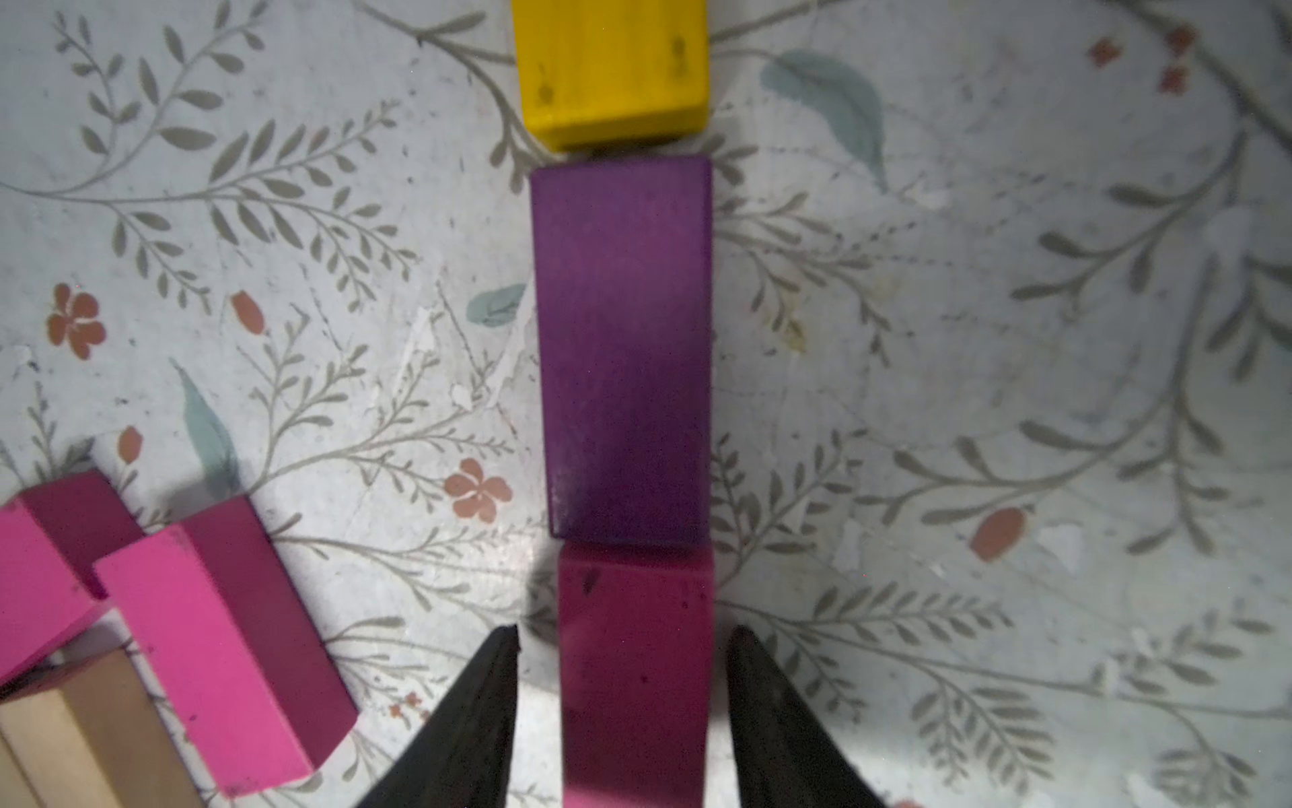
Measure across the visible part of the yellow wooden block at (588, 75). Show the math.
True span ~ 2.8 cm
Edges: (518, 77), (709, 72)
Apparent span = sqrt((709 - 518)**2 + (77 - 72)**2) = 191 px
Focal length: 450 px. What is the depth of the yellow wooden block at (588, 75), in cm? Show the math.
Distance from the camera = focal length * true span / apparent span = 450 * 2.8 / 191 = 6.6 cm
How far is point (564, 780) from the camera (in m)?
0.088
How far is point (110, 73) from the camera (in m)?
0.095
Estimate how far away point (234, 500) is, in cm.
10.6
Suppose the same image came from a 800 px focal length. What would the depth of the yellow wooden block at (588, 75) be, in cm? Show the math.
Distance from the camera = focal length * true span / apparent span = 800 * 2.8 / 191 = 11.7 cm
